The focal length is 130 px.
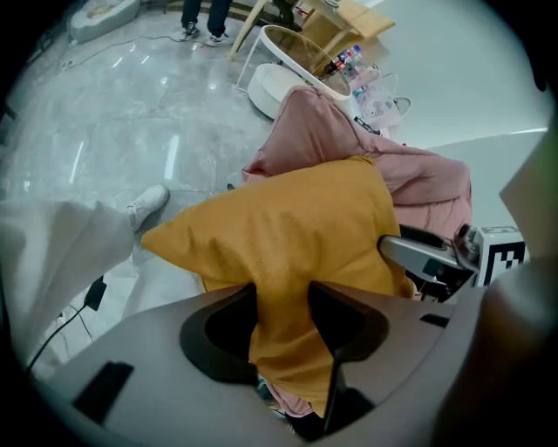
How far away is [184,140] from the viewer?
54.8 centimetres

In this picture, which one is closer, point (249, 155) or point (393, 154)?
point (393, 154)

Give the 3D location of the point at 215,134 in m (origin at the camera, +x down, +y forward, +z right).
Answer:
(-0.478, 0.623, -0.354)

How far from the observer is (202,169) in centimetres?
59.8

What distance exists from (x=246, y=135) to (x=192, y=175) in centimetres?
39.1

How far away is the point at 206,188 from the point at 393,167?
73.3 centimetres

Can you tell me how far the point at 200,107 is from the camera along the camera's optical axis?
1.874 ft

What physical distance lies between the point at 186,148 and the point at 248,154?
0.341m

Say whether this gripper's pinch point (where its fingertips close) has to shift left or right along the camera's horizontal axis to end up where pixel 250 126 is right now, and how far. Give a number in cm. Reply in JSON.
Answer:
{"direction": "left", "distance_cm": 18.6}

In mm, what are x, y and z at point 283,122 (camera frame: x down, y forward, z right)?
(-139, 164, 7)

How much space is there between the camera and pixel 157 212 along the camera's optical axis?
0.497 m

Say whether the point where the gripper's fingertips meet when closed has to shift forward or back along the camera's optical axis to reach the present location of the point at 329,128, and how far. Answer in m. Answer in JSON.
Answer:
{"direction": "forward", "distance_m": 0.046}

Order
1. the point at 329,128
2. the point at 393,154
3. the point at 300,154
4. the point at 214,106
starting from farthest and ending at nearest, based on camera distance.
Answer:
the point at 214,106
the point at 393,154
the point at 300,154
the point at 329,128

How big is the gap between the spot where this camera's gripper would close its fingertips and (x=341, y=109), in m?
0.224

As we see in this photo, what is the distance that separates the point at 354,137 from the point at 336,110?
5.6 cm

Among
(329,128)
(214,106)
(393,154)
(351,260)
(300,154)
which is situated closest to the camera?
(351,260)

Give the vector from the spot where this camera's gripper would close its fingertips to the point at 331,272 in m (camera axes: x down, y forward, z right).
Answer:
(-0.001, 0.011, 0.044)

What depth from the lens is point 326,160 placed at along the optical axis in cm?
19.6

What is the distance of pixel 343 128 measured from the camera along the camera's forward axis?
16.0 centimetres

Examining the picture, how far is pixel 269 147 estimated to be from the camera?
0.200 m

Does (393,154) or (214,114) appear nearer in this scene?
(393,154)

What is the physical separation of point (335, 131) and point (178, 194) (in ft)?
2.253

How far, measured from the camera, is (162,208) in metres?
0.509

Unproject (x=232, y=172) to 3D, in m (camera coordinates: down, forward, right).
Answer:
(-0.259, 0.670, -0.253)

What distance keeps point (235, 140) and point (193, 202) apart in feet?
1.383

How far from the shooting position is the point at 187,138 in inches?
21.86

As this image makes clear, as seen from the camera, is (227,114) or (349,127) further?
(227,114)
